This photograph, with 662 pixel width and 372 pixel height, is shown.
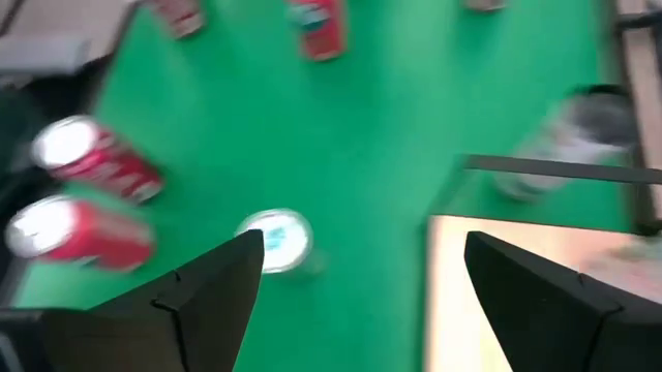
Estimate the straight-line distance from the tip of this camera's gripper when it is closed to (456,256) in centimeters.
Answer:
25.0

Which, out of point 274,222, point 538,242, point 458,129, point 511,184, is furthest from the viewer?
point 458,129

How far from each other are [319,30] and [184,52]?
0.774 feet

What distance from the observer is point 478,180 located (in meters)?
0.407

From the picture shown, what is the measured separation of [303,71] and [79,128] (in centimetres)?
28.3

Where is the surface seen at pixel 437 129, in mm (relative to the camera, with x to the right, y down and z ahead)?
(131, -77, 436)

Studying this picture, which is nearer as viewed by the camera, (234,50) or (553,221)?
(553,221)

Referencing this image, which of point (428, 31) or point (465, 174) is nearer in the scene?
point (465, 174)

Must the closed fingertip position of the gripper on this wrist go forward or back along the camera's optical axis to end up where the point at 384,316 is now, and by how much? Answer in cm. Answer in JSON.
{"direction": "forward", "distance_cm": 24.4}

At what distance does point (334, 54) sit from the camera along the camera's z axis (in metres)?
0.466

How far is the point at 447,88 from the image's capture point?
45.7 cm

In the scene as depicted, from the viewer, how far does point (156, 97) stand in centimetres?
49.3

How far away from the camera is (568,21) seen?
477 mm

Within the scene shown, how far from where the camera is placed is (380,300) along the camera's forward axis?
1.183 ft

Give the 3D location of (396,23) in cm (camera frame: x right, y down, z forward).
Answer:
(9.1, -25.0, 50.2)

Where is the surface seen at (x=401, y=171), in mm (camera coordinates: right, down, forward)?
(81, -22, 418)

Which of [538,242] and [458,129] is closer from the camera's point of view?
[538,242]

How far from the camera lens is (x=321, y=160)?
0.432 m

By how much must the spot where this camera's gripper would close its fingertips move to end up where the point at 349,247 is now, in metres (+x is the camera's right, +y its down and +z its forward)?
(0.004, 0.049, 0.276)

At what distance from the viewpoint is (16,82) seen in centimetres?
52.2

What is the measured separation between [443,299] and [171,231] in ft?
1.058

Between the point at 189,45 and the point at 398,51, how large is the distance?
323 millimetres

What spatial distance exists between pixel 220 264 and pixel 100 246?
0.322m

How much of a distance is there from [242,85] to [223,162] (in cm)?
12.6

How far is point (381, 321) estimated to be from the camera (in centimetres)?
35.2

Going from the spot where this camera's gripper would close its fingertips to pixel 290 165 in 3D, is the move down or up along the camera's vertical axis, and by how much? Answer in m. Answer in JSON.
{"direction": "up", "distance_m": 0.048}

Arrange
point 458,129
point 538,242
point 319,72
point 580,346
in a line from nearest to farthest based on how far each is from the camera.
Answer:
point 580,346 → point 538,242 → point 458,129 → point 319,72
